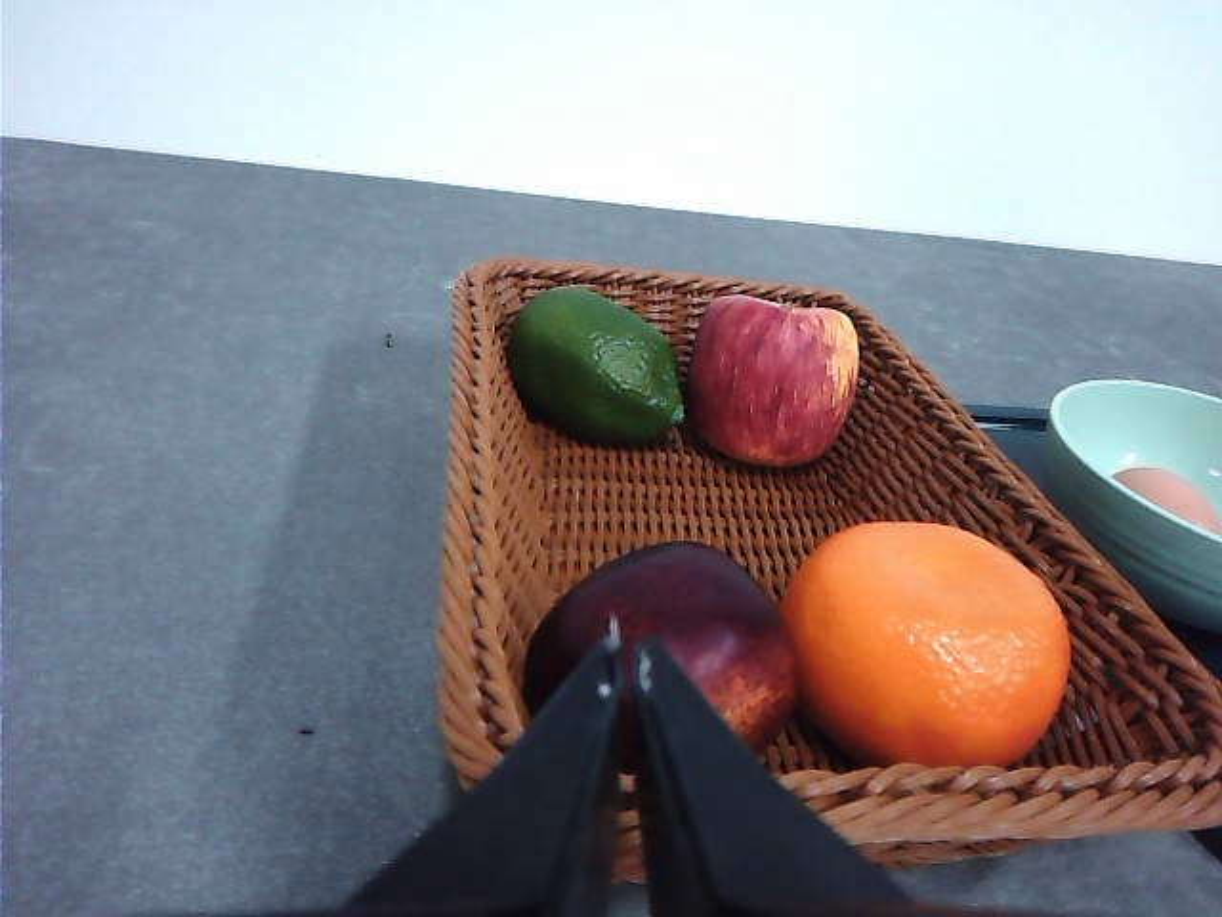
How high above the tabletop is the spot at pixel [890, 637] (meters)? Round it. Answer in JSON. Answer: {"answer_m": 0.06}
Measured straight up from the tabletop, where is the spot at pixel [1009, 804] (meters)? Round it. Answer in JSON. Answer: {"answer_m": 0.06}
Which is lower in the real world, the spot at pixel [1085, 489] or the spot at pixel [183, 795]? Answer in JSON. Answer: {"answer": "spot at pixel [183, 795]"}
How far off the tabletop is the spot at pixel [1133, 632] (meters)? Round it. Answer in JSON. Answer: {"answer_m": 0.06}
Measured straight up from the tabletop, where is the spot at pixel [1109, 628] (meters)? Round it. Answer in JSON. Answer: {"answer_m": 0.06}
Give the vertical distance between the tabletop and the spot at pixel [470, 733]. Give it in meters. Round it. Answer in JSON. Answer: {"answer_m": 0.06}
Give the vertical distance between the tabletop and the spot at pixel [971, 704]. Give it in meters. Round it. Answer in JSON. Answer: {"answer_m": 0.06}
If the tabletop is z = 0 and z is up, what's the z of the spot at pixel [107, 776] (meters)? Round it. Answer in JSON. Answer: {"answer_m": 0.00}
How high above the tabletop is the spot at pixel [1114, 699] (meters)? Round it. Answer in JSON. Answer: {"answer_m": 0.05}
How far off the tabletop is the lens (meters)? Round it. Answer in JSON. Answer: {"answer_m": 0.21}
